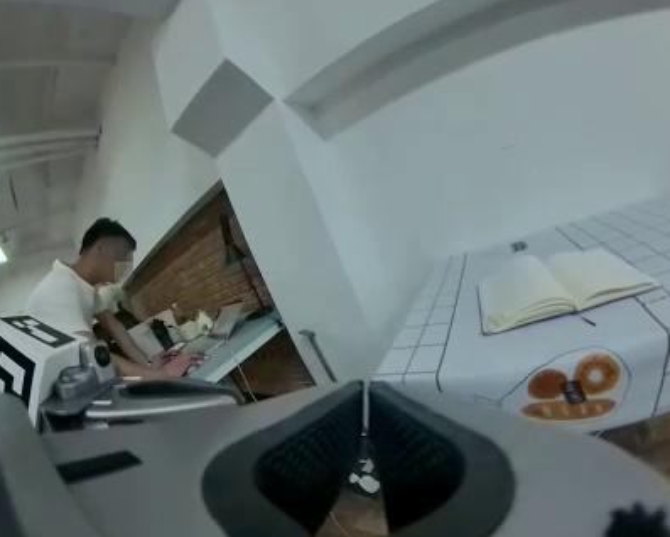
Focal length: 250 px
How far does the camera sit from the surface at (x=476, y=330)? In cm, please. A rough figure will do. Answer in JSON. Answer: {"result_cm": 37}
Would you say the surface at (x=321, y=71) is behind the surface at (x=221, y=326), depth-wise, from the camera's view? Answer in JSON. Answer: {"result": false}
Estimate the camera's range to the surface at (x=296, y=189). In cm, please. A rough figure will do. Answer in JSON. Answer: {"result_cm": 81}
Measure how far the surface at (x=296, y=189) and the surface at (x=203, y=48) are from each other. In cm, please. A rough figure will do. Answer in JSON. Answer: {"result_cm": 59}
